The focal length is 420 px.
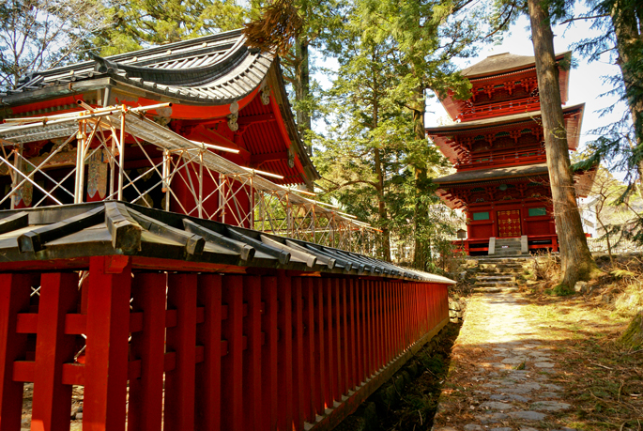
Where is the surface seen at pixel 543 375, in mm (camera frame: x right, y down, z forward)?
(2825, 2026, 5352)

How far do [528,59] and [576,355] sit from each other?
20.4m

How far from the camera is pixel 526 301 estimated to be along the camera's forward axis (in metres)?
12.5

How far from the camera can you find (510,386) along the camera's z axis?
4977 mm

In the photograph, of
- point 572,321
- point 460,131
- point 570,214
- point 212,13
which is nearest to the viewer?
point 572,321

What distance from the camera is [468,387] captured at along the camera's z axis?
16.5 feet

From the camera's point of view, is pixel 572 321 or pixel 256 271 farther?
pixel 572 321

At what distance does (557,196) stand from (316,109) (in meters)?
8.52

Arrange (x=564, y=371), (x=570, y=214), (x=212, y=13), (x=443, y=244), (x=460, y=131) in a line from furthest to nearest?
(x=460, y=131), (x=212, y=13), (x=443, y=244), (x=570, y=214), (x=564, y=371)

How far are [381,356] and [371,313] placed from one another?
0.73 metres

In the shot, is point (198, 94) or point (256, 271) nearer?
point (256, 271)

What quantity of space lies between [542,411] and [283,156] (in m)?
6.90

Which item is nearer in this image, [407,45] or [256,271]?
[256,271]

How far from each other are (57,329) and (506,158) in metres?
23.1

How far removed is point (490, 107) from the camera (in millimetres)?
23422

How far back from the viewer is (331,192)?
15.4 meters

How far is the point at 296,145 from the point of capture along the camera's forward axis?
31.7 ft

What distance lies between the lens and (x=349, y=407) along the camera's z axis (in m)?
4.28

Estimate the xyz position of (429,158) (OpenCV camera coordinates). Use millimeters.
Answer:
(3664, -1944, 14305)

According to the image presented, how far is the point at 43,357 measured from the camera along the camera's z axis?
5.89 ft

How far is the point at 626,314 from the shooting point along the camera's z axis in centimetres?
865

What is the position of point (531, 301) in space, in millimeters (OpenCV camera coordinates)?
(6147, 2525, 12320)

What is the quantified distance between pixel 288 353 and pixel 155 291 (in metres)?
1.44
